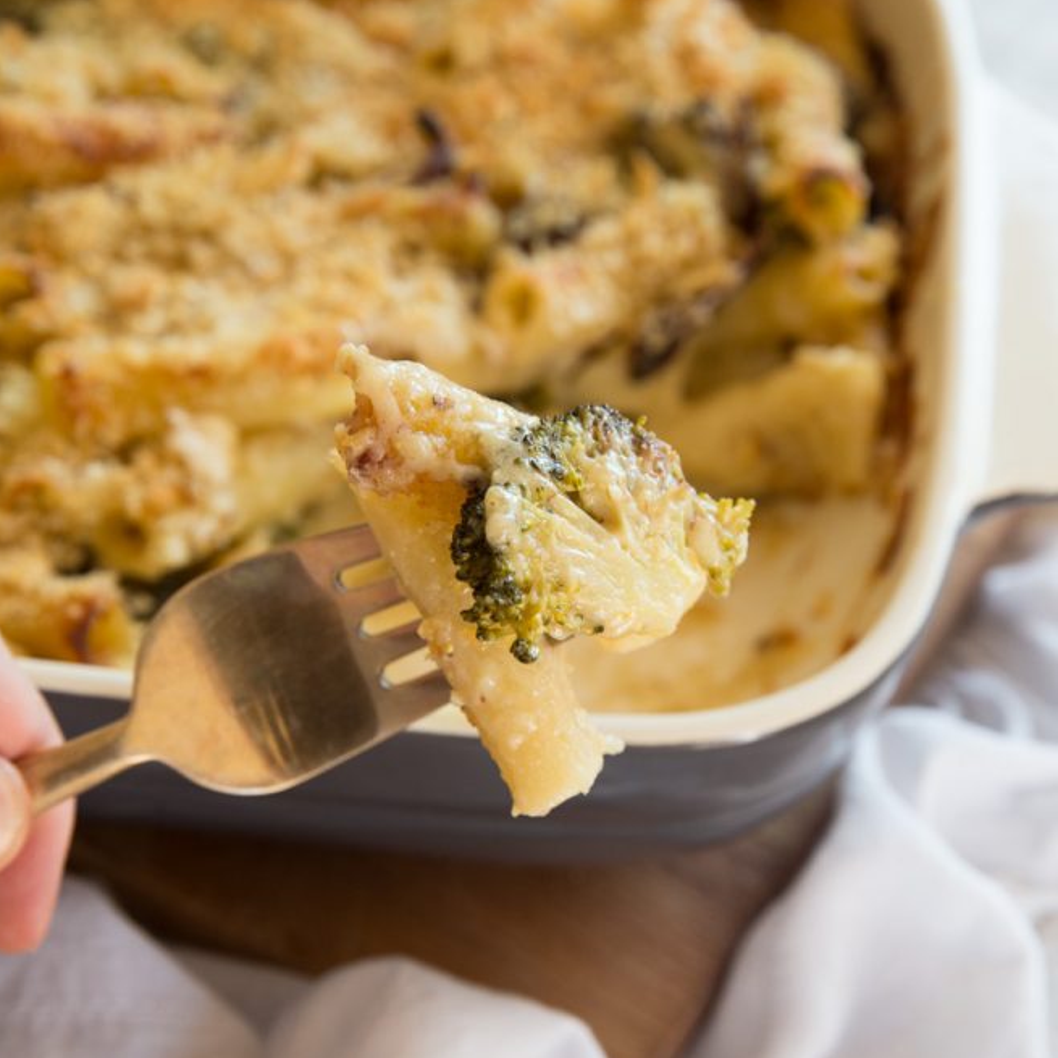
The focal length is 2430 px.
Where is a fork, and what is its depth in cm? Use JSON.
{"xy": [257, 677], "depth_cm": 26.9}
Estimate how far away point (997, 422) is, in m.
0.337
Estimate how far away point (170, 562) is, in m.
0.325
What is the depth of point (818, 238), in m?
0.362
